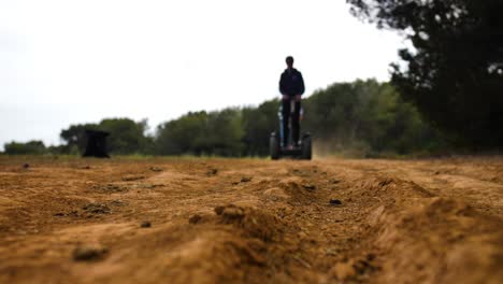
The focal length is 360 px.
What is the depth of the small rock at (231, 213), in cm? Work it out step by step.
Edge pixels: (221, 214), (244, 213)
Physical size ≈ 13.0 cm
Apparent size = sqrt((244 - 221)^2 + (214 - 213)^2) = 23 px
Distance = focal length * physical size / apparent size = 360 * 13.0 / 23 = 203.5 cm
